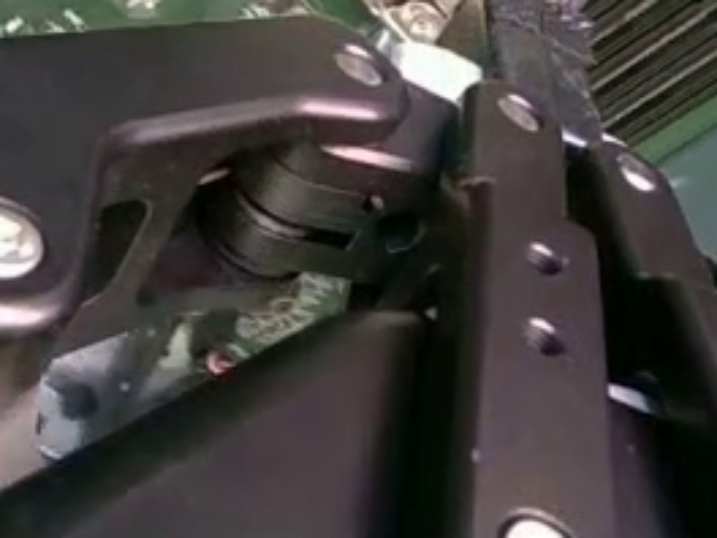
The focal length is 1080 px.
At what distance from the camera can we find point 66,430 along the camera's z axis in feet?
1.107

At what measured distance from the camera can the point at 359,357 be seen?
8.4 centimetres

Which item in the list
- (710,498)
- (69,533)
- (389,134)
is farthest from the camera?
(389,134)

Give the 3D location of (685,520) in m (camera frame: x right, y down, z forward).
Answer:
(0.025, 0.019, 0.083)

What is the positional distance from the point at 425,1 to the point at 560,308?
15.6 cm

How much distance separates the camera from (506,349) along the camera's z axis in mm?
80

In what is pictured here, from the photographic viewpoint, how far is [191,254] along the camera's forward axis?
0.109m

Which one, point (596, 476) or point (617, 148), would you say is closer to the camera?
point (596, 476)

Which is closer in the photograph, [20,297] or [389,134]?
[20,297]

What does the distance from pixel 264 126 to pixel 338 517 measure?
41mm

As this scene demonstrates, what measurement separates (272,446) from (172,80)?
3.7cm

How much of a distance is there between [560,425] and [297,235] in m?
0.042

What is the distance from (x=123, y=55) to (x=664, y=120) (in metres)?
0.181

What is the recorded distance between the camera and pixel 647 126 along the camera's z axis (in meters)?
0.250

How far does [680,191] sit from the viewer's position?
248mm

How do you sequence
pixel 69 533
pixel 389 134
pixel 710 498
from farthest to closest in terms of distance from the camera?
1. pixel 389 134
2. pixel 710 498
3. pixel 69 533

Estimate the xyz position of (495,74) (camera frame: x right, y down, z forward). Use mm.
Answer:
(17, -25, 135)

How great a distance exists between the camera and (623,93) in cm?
24.5

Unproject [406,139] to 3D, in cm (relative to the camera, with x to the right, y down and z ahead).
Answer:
(0.5, -1.4, 11.4)

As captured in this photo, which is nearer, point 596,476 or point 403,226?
point 596,476

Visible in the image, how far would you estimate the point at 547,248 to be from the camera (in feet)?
0.311

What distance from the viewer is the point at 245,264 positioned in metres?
0.109
